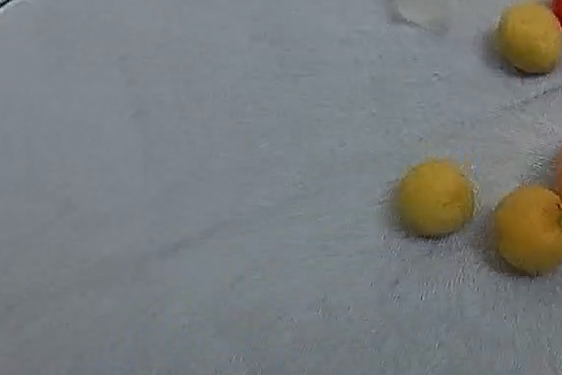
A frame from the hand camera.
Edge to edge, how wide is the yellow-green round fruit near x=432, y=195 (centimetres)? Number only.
2.6
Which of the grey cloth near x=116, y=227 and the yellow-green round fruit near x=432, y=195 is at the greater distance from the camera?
grey cloth
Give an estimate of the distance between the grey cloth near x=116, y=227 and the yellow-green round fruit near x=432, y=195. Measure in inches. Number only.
5.0
